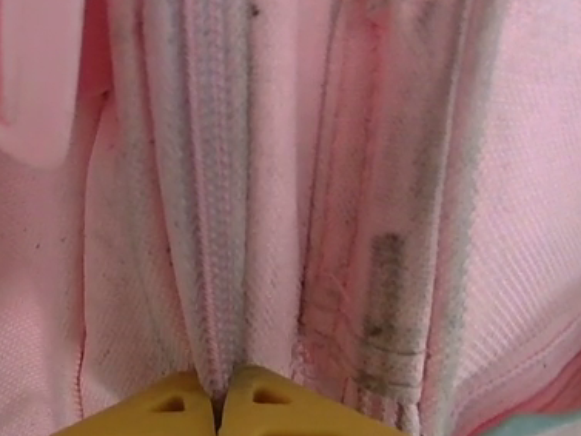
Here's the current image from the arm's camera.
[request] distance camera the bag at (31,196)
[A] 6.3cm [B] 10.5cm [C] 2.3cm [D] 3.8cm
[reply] [B]
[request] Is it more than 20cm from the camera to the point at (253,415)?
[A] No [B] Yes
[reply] [A]
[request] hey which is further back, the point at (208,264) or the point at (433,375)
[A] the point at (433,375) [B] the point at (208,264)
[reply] [A]
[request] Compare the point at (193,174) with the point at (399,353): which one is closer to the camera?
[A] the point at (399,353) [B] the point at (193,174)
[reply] [B]
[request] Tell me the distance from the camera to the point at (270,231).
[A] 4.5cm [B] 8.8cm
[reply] [B]
